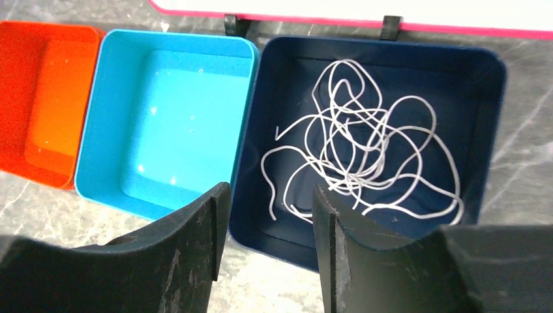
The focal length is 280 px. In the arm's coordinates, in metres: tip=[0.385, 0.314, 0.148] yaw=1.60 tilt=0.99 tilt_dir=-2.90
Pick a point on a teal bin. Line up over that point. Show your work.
Teal bin: at (173, 83)
Where the gripper would land: (318, 186)
Gap right in the image ≈ -0.172 m
Gap up in the image ≈ 0.120 m
Image right, in the arm's axes = (cos(yaw), sin(yaw)) = (cos(1.60), sin(1.60)) = (-0.029, 1.000)
Image up, in the arm's axes = (-sin(yaw), cos(yaw)) = (-1.000, -0.029)
Move = gap right × image right + gap up × image up = -0.172 × (-0.029, 1.000) + 0.120 × (-1.000, -0.029) = (-0.115, -0.175) m
Target = tip + move = (0.385, 0.314) + (-0.115, -0.175) = (0.270, 0.139) m
Length of the move = √((-0.115)² + (-0.175)²) = 0.209 m
Lined up before moving (within 0.02 m)? 0.209 ≥ 0.02, so no
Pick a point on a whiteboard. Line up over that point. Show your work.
Whiteboard: at (509, 19)
Where the gripper would land: (318, 186)
Gap right in the image ≈ 0.148 m
Gap up in the image ≈ 0.121 m
Image right, in the arm's axes = (cos(yaw), sin(yaw)) = (cos(1.60), sin(1.60)) = (-0.029, 1.000)
Image up, in the arm's axes = (-sin(yaw), cos(yaw)) = (-1.000, -0.029)
Move = gap right × image right + gap up × image up = 0.148 × (-0.029, 1.000) + 0.121 × (-1.000, -0.029) = (-0.125, 0.144) m
Target = tip + move = (0.385, 0.314) + (-0.125, 0.144) = (0.260, 0.458) m
Length of the move = √((-0.125)² + 0.144²) = 0.191 m
Lined up before moving (within 0.02 m)? 0.191 ≥ 0.02, so no
